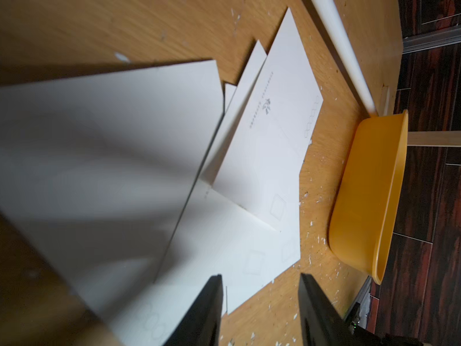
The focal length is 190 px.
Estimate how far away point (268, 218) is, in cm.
16.0
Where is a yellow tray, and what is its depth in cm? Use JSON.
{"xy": [367, 202], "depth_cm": 25.4}
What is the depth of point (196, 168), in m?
0.103
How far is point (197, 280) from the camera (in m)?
0.113
